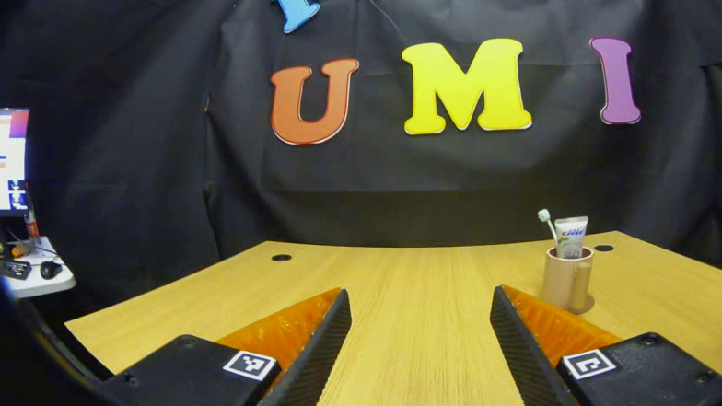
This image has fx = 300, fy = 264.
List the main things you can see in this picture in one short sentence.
There is a wooden table, a brown cup holding a toothbrush and a tube, a black curtain with colourful letters, two gripper fingers, and a screen and computer mouse at the left.
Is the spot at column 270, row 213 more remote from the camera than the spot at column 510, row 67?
yes
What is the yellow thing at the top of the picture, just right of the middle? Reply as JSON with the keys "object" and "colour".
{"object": "letter M", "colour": "yellow"}
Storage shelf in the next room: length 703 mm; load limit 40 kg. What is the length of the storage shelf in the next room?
The storage shelf is 703 mm long.
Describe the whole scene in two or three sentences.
A light wooden table stands in front of a black curtain decorated with large colourful letters. A brown cup with a toothbrush and a tube in it sits on the right side of the table. Two gripper fingers with orange inner parts and black and white markers reach in from the bottom, and part of a white desk with a screen shows at the left.
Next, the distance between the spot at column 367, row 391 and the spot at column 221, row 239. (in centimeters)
67.0 centimeters
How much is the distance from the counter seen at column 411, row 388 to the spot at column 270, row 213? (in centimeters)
59.2 centimeters
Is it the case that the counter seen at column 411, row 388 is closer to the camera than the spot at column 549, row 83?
yes
